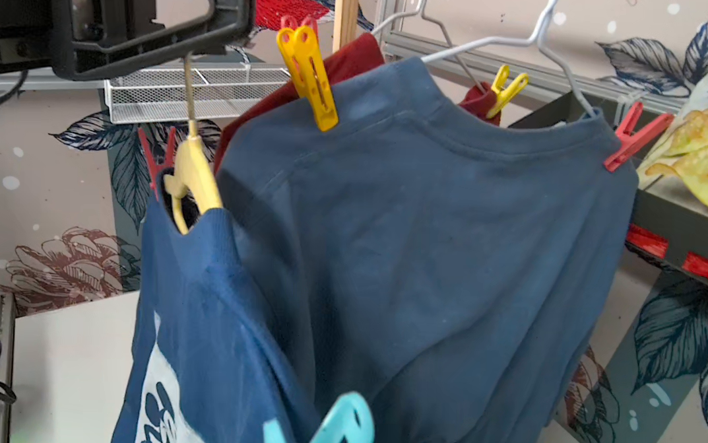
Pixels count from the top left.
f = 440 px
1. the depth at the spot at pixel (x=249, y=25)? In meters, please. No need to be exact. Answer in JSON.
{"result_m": 0.17}
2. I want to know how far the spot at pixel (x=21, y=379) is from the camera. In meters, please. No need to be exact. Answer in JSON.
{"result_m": 0.57}
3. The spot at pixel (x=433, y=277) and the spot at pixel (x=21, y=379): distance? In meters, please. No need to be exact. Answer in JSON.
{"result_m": 0.60}
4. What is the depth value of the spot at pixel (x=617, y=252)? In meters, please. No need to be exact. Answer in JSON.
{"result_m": 0.46}
